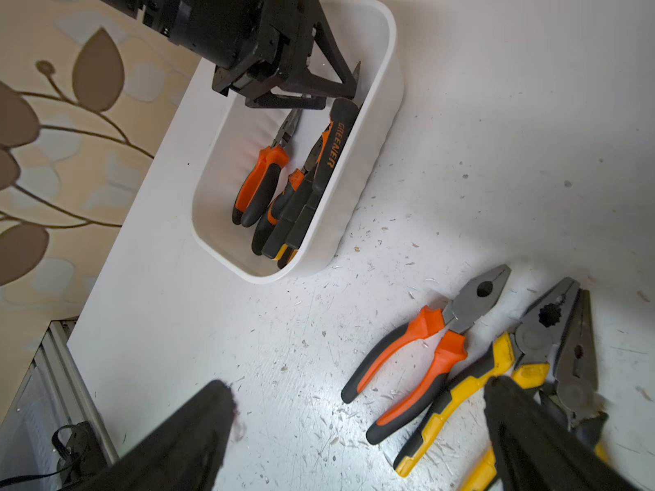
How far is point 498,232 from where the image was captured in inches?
7.83

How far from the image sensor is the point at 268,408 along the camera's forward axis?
27.6cm

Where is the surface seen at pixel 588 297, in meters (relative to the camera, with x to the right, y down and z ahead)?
(0.168, 0.031, 0.161)

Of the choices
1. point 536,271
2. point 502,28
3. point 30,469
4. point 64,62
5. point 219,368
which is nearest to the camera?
point 536,271

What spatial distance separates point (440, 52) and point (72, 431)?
25.14 inches

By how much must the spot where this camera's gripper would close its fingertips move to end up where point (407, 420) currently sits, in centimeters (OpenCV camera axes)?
(4.9, 7.0, 10.2)

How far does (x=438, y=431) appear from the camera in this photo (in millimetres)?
188

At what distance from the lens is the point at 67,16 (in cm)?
41.4

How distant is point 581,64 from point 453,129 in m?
0.098

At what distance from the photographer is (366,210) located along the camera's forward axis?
0.854 feet

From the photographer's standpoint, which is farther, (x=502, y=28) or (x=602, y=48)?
(x=502, y=28)

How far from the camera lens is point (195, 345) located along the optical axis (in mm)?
347

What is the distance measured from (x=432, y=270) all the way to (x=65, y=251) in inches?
24.22

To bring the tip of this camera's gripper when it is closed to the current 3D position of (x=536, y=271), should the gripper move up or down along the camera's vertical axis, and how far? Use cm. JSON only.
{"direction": "up", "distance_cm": 3.1}

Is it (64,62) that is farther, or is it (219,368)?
(64,62)

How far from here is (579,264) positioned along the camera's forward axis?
0.171m

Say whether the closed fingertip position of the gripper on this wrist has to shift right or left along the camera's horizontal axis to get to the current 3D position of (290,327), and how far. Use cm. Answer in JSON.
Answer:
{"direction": "left", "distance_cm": 4.5}

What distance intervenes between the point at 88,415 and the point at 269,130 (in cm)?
45.8

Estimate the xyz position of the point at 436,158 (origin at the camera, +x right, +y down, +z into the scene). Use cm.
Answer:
(9.7, -7.2, 23.3)

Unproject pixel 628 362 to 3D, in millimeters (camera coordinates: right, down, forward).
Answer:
(184, 67, 151)

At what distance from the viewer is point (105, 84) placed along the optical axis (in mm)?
465

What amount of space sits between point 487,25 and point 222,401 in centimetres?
32.3

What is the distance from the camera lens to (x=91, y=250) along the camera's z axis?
21.47 inches

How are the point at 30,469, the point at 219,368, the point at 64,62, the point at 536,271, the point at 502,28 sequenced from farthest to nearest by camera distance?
the point at 30,469
the point at 64,62
the point at 219,368
the point at 502,28
the point at 536,271

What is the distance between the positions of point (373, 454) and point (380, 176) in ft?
0.724

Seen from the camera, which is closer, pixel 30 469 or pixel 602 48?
pixel 602 48

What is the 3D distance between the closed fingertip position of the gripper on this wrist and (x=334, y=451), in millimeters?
179
